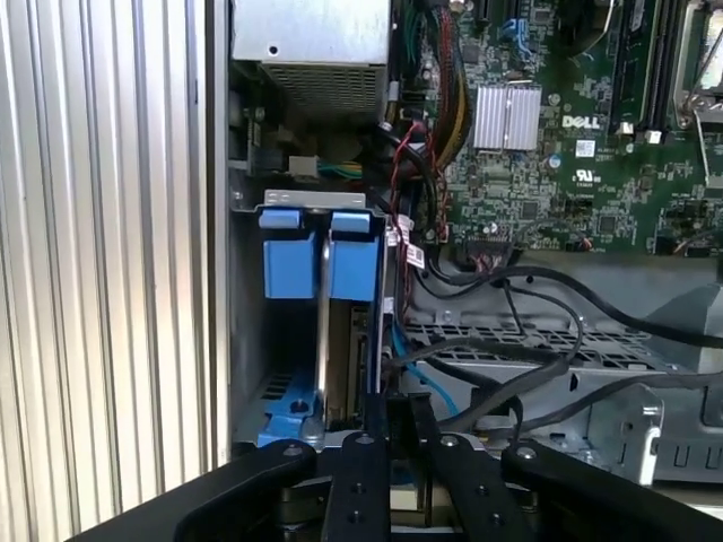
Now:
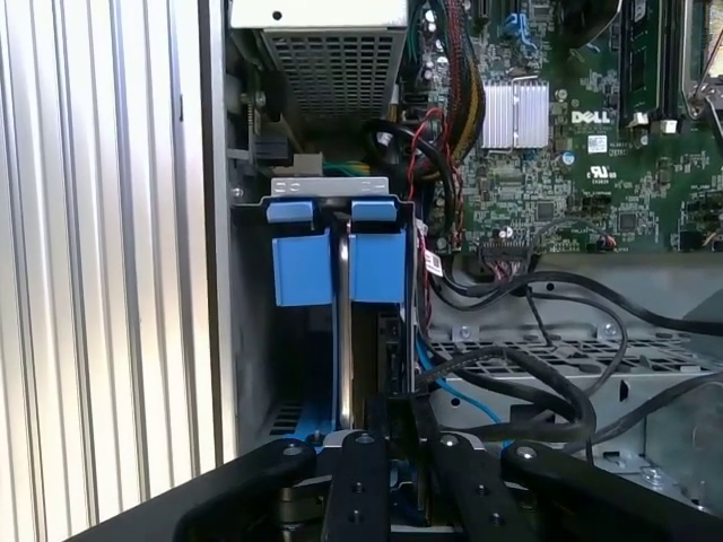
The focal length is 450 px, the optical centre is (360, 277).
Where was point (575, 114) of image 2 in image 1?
[566, 118]
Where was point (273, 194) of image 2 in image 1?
[266, 203]
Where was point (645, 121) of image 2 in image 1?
[630, 131]
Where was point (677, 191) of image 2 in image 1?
[657, 198]
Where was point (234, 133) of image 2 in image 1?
[236, 143]
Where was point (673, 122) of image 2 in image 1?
[658, 133]
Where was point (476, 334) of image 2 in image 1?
[457, 318]
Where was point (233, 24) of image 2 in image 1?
[234, 56]
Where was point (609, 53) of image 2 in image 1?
[605, 60]
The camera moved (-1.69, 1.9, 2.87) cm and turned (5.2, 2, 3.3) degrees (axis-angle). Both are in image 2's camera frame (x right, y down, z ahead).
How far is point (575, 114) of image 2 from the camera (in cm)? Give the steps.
Same point in image 1: (566, 118)
Lens distortion: small
Without the rotation = (566, 118) rotated by (-5.2, -2, -3.3) degrees = (534, 154)
Disparity in x = 534 - 575 = -41 px
Pixels from centre = 534 - 360 = 174 px
Depth = (focal length * move right - pixels from centre * move ahead) / disparity = (450 * (-1.69) - 174 * 2.87) / (-41) = (-760.5 - 499.38) / (-41) = -1259.88 / (-41) = 30.7 cm
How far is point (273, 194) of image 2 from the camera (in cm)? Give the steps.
Same point in image 1: (266, 203)
Lens distortion: small
Without the rotation = (266, 203) rotated by (-5.2, -2, -3.3) degrees = (248, 250)
Disparity in y = 250 - 194 = 56 px
Pixels from centre = 250 - 277 = -27 px
Depth = (focal length * move down - pixels from centre * move ahead) / disparity = (450 * 1.9 - (-27) * 2.87) / 56 = (855 - (-77.49)) / 56 = 932.49 / 56 = 16.7 cm
